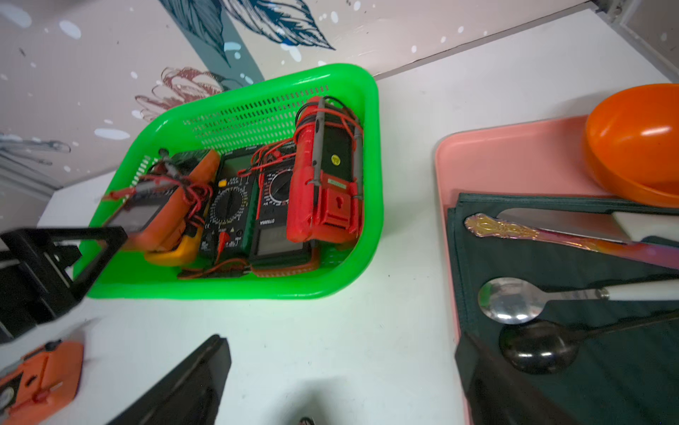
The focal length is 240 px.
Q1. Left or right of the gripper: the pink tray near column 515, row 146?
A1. Pretty sure it's right.

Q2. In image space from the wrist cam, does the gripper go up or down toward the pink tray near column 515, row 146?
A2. The gripper should go up.

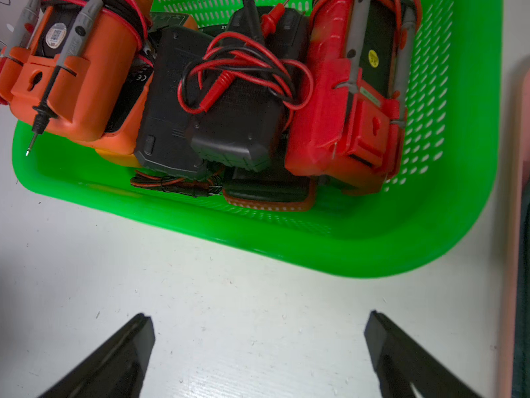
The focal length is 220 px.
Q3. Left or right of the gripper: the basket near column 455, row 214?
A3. Pretty sure it's right.

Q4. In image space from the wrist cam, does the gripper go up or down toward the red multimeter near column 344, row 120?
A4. The gripper should go up.

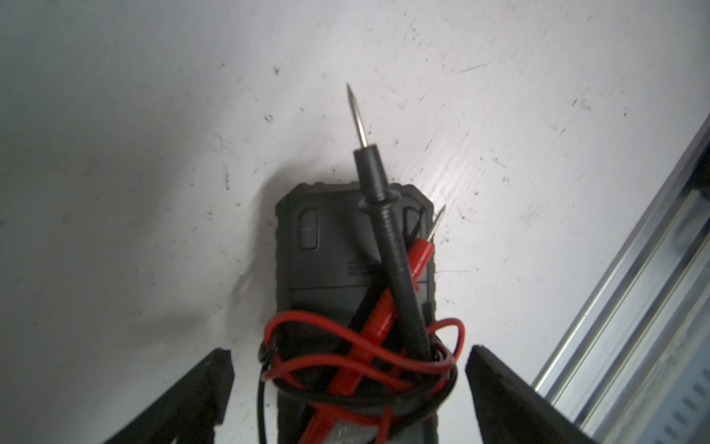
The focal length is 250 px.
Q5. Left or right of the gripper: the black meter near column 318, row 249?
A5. Pretty sure it's left.

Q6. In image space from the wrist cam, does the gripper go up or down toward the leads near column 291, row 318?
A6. The gripper should go up.

